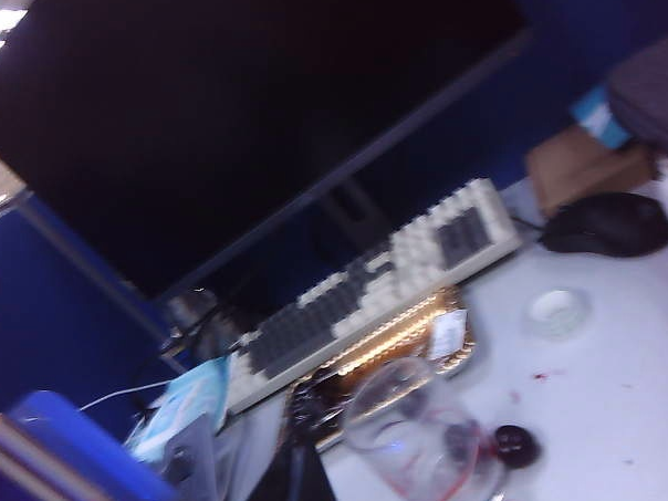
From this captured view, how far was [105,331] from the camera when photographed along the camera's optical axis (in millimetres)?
861

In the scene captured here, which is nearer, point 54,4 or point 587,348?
point 587,348

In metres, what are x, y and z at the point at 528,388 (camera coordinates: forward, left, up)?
(0.388, -0.150, -0.107)

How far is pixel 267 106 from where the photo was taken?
575 millimetres

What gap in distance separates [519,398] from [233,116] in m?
0.427

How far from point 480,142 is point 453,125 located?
0.042 m

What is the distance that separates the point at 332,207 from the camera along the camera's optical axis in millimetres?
700

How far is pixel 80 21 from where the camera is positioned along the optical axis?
571 millimetres

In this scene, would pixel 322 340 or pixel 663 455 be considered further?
pixel 322 340

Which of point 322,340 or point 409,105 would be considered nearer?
point 409,105

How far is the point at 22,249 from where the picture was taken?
798 millimetres

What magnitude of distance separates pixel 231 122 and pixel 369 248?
0.850 feet

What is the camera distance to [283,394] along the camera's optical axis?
0.660 meters

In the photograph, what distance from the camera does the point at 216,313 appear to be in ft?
2.730

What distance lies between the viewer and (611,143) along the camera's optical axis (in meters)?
0.515

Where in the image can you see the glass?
(421, 439)

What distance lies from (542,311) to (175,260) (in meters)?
0.495

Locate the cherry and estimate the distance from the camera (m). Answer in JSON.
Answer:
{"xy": [517, 445], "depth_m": 0.333}

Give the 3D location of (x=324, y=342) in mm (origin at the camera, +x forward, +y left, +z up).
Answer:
(619, 12, -113)
